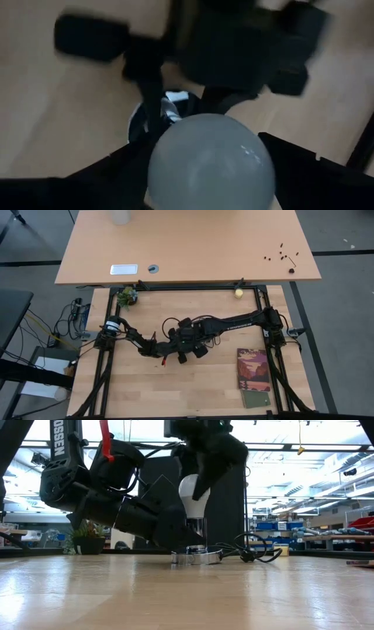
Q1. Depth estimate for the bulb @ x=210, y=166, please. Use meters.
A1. roughly 0.079 m

